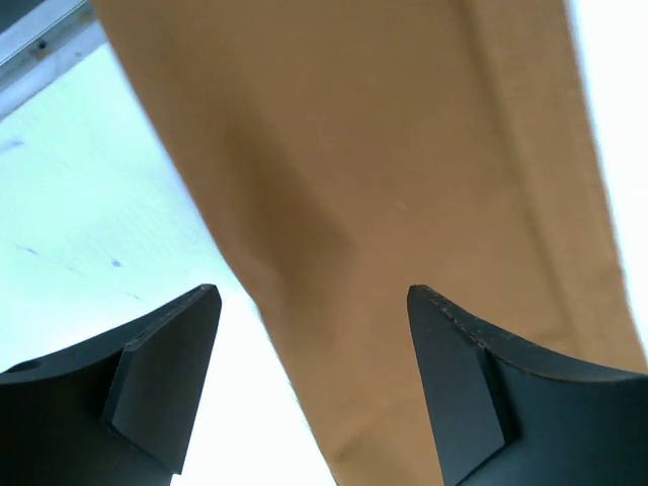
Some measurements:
Between the point at column 169, row 85 and the point at column 543, row 341, the one lying at greater depth is the point at column 543, row 341.
The point at column 543, row 341 lies at a distance from the point at column 328, row 61 of about 18.6 cm.
Of the point at column 328, row 61 and the point at column 179, row 384, the one in front from the camera's view is the point at column 179, row 384.
The point at column 562, row 230 lies at roughly 20.5 cm from the camera.
Looking through the camera, the point at column 21, row 322 is about 18.4 cm away.
The point at column 60, row 197 lies at roughly 17.3 cm from the camera.
The distance separating the point at column 169, row 85 and the point at column 179, row 384 is roughly 12.3 cm.
